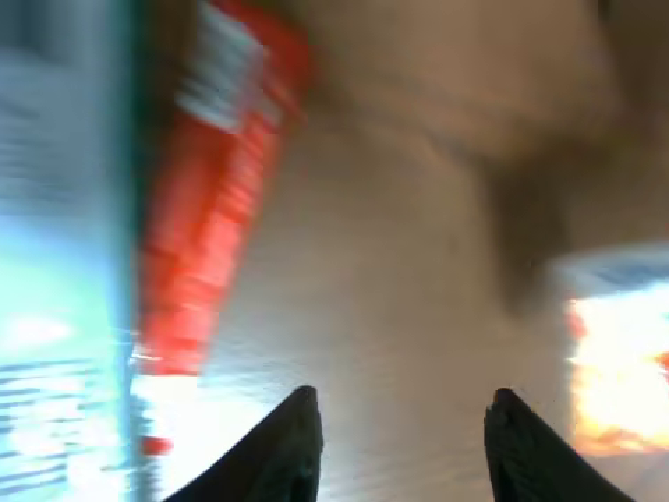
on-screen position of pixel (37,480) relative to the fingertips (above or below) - Below.
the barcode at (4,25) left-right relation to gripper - Left.
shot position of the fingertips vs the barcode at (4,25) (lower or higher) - Lower.
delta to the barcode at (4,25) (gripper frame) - 9.5 cm to the left; 7.3 cm up; 5.0 cm forward.
